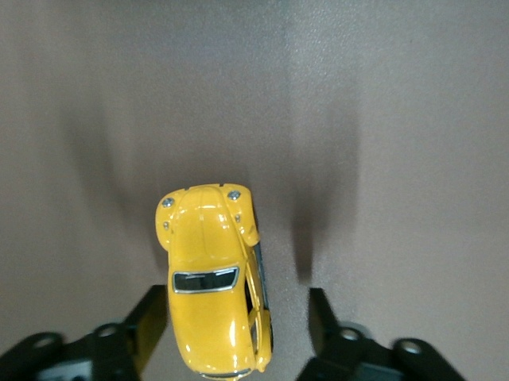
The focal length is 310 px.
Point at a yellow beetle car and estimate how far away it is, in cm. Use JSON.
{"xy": [205, 222], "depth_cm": 13.9}
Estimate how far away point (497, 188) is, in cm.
15.0
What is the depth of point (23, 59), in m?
0.15
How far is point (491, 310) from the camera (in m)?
0.17
